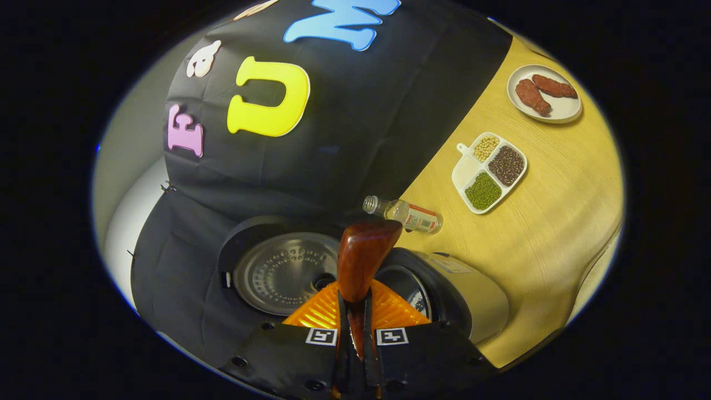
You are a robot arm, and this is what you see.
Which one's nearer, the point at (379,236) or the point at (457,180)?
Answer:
the point at (379,236)
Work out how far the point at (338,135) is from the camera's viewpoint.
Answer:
about 54.5cm
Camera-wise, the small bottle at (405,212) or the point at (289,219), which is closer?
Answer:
the point at (289,219)
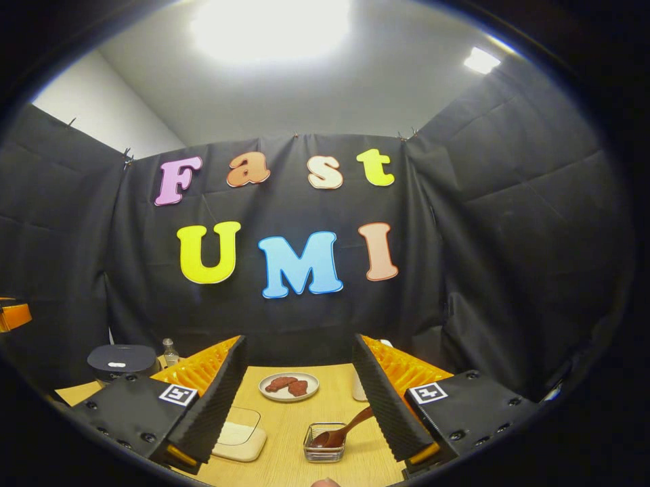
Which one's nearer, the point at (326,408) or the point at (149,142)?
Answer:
the point at (326,408)
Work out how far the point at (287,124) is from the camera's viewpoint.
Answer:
about 276.3cm
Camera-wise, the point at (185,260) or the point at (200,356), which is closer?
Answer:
the point at (200,356)
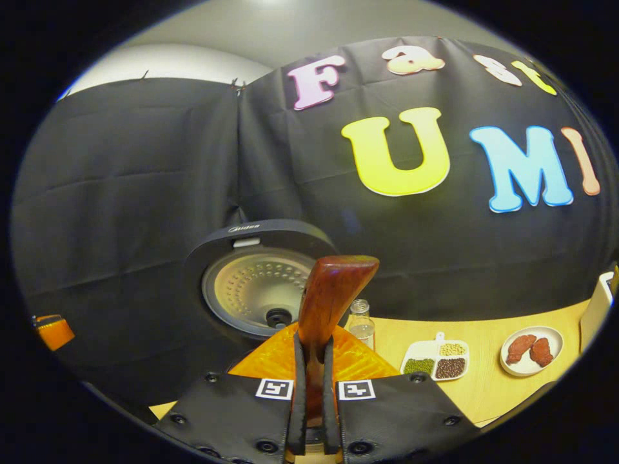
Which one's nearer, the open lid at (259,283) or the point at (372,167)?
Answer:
the open lid at (259,283)
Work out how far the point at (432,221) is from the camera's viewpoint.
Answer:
about 56.4cm
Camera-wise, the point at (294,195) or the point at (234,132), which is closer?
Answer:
the point at (294,195)
